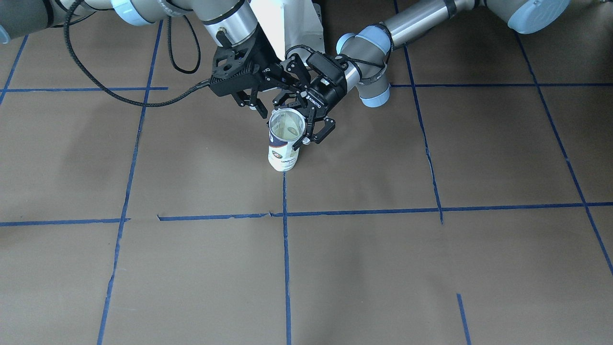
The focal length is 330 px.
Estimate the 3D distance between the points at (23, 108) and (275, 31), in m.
0.744
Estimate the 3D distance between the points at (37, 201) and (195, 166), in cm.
38.5
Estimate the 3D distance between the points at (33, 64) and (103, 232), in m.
0.599
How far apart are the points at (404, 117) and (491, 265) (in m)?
0.454
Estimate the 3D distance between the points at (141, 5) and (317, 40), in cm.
67.5
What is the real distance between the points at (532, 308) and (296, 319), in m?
0.550
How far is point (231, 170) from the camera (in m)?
0.880
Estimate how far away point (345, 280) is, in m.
0.777
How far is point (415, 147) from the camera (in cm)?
93.1
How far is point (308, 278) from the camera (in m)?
0.775
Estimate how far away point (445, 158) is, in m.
0.923
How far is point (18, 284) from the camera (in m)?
0.743
